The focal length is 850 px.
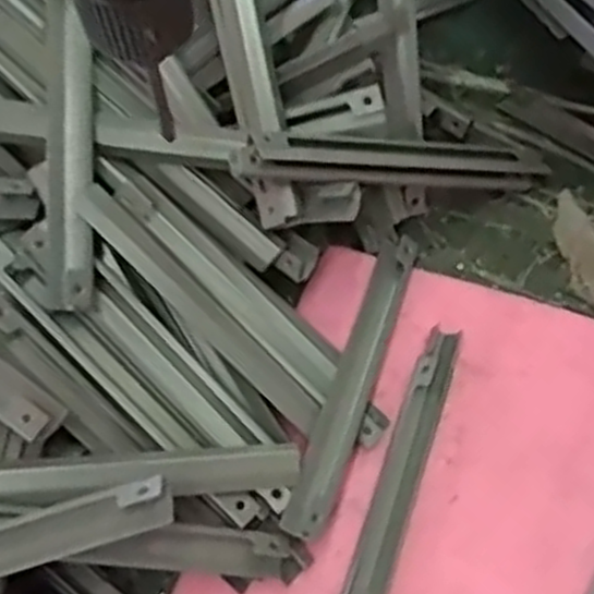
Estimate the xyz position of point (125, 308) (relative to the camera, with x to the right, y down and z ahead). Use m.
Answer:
(-0.067, 0.005, 0.359)

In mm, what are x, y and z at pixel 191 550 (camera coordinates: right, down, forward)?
(-39, 97, 332)

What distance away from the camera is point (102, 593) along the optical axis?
1.158ft

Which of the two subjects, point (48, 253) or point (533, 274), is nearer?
point (48, 253)

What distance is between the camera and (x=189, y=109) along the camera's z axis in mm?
377

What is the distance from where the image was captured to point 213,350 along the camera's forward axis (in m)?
0.36

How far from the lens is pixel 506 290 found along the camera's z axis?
0.39 m

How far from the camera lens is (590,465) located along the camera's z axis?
34.1 cm

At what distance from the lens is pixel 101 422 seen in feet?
1.13

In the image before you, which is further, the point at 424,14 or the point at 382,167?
the point at 424,14

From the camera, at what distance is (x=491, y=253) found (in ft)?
1.31

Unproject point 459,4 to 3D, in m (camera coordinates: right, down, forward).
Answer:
(0.090, -0.161, 0.463)

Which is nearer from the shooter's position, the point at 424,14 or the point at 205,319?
the point at 205,319

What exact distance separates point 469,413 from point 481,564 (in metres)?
0.07

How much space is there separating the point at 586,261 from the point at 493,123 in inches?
3.98

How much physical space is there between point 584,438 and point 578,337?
4.7 centimetres

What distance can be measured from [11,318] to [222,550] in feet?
0.39

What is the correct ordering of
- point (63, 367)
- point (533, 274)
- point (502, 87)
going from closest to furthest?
1. point (63, 367)
2. point (533, 274)
3. point (502, 87)

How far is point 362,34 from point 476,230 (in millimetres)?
107

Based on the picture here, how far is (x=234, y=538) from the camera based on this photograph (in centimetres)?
33.5

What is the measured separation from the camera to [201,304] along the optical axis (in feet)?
1.18

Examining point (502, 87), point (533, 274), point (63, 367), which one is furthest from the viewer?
point (502, 87)

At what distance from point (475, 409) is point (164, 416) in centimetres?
13.1
